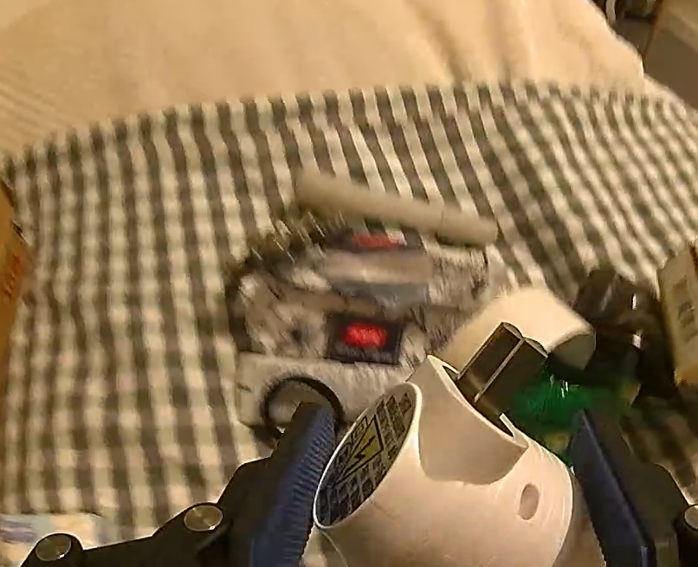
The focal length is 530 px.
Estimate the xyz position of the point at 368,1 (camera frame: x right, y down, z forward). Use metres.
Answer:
(0.008, -0.244, 0.419)

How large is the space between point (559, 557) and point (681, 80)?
2.23 m

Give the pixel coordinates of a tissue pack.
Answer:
(37, 531)

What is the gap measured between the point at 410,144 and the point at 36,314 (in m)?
0.26

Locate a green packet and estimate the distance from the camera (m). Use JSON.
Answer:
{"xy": [550, 402], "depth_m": 0.201}

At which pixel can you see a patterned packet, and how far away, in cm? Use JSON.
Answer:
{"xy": [358, 293], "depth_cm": 25.3}

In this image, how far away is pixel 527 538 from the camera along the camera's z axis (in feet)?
0.29

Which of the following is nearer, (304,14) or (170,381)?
(170,381)

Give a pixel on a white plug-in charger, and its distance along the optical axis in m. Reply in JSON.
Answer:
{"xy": [462, 502], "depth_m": 0.091}

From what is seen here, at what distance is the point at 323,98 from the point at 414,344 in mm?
189

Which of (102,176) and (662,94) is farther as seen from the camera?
(662,94)

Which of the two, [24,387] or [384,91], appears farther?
[384,91]

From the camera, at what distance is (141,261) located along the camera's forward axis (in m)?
0.29

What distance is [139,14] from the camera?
14.74 inches

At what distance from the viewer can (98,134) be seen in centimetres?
32.9

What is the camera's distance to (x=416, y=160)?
344 mm

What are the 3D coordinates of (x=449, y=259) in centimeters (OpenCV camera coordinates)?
(4.8, -1.2, 25.3)

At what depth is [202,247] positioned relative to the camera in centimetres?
30.0

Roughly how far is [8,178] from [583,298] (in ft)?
1.24

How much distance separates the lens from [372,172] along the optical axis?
0.33m

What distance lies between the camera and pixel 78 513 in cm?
20.6

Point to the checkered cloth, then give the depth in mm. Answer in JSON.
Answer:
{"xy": [142, 293], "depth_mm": 277}
